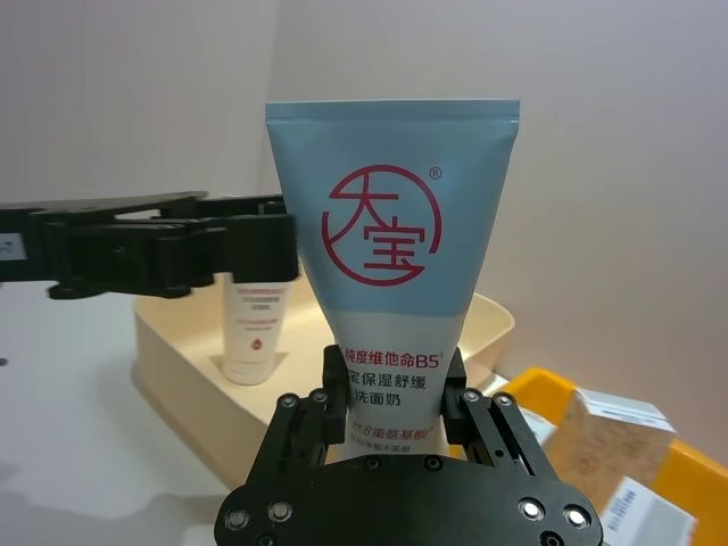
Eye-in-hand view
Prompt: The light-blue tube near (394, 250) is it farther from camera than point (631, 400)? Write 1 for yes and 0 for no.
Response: 0

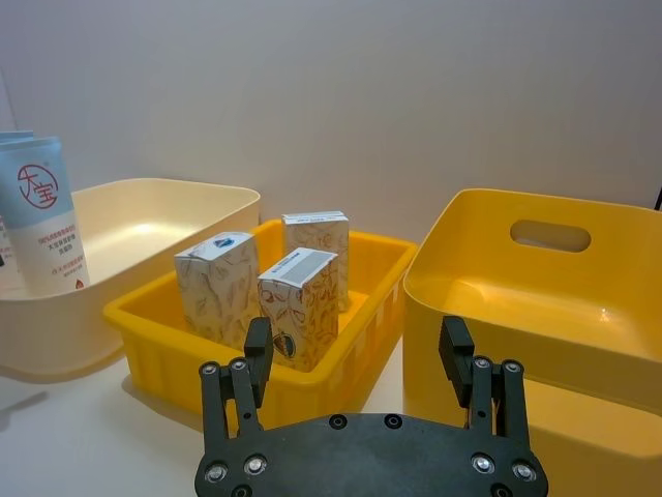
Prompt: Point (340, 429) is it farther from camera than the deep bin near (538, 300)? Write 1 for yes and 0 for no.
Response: 0

